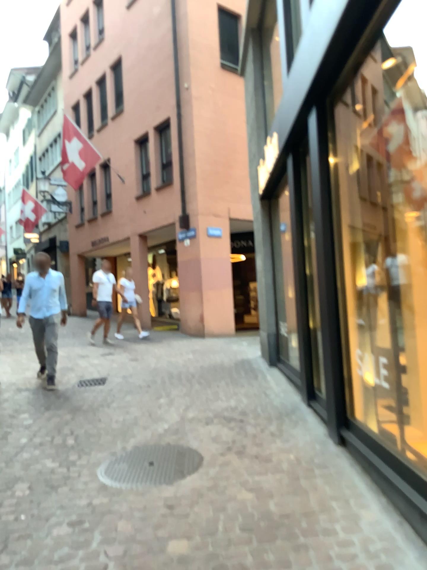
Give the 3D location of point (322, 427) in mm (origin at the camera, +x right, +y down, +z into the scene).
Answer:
(843, 1139, 3615)

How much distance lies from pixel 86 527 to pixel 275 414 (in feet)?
6.78

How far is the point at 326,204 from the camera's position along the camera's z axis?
3445 mm

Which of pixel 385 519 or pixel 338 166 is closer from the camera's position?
pixel 385 519

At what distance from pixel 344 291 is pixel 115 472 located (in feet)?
6.29

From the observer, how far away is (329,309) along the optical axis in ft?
11.1

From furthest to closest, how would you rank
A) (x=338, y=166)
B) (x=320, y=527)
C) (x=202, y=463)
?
(x=338, y=166), (x=202, y=463), (x=320, y=527)

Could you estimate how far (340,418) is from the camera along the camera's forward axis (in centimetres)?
328

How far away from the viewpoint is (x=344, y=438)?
3113 millimetres

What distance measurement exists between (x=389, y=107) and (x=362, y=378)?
6.66 feet

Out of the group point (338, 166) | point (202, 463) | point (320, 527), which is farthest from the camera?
point (338, 166)

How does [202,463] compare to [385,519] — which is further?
[202,463]

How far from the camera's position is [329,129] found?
3.42m

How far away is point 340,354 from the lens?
3305mm

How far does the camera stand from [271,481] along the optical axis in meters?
2.79

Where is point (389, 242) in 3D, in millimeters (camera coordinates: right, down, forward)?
(1317, -269, 3514)

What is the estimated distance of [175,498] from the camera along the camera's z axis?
266cm

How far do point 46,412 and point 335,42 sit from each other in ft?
13.1

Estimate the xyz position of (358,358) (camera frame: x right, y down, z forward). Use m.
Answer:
(0.89, 0.49, 2.88)

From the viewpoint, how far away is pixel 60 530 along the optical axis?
2396mm

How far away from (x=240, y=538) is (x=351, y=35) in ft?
9.25

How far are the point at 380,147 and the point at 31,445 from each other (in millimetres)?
3534

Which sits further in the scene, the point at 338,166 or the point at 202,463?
the point at 338,166
